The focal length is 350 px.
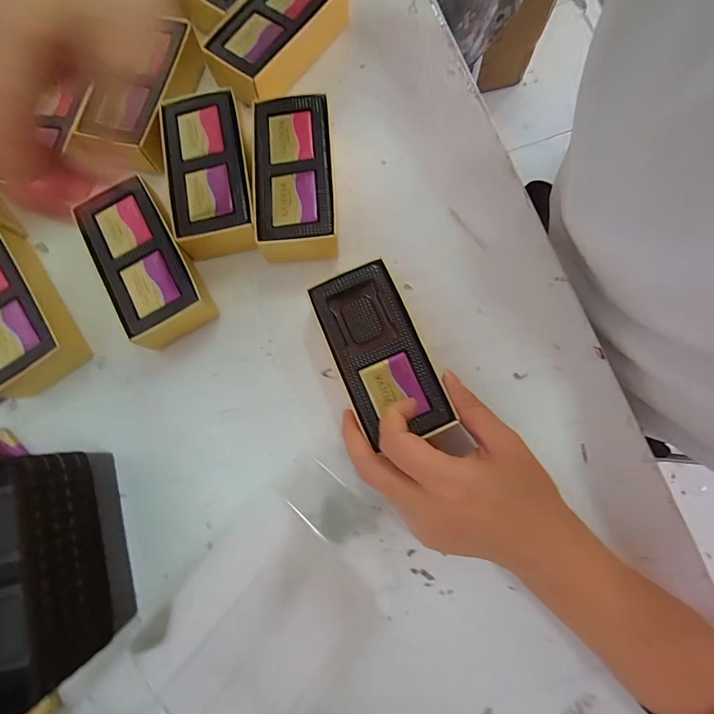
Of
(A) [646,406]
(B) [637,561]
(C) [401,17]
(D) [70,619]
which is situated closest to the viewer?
(D) [70,619]

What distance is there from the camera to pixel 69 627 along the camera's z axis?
16.9 cm

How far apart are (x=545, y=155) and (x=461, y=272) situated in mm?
1113

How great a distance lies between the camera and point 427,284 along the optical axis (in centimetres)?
26.0

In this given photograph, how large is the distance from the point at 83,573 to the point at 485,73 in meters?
1.431

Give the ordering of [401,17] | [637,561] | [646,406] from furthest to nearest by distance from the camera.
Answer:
[401,17] > [646,406] > [637,561]

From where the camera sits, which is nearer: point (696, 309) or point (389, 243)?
point (696, 309)

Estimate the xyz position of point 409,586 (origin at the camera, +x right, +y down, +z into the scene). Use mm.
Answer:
(32, 145, 220)

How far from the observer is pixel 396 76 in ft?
0.974

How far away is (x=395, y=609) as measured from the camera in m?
0.217

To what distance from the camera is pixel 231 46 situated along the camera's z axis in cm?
26.9

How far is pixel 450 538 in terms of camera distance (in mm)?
197

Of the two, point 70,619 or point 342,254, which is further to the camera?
point 342,254

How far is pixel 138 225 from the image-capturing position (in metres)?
0.239

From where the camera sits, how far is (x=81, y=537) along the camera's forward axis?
190 mm

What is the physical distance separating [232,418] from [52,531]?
0.358 feet

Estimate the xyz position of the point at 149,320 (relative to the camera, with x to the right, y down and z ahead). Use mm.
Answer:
(-138, -24, 226)

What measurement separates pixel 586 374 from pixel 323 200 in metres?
0.214

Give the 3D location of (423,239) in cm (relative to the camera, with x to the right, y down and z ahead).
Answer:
(4.9, -8.7, 26.6)

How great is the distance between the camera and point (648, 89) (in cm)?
17.5

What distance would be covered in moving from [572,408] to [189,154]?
322 mm

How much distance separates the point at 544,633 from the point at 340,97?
0.412 m

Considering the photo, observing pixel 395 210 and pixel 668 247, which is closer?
pixel 668 247
